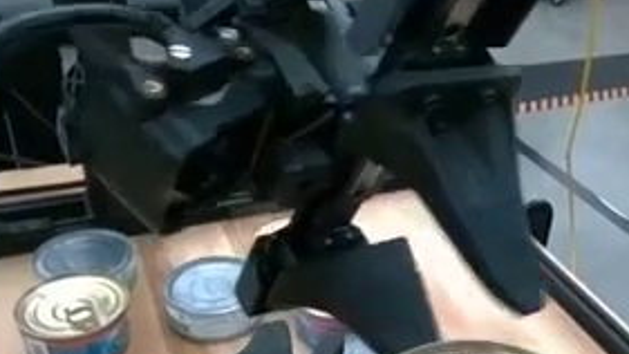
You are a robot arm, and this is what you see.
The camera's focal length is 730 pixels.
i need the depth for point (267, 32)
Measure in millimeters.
273 mm from the camera.
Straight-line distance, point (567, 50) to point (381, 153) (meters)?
4.184 m
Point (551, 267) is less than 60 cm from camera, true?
no
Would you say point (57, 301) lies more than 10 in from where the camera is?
yes
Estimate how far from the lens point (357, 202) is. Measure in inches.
That's 11.5 in.
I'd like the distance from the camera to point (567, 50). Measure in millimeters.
4094 mm.
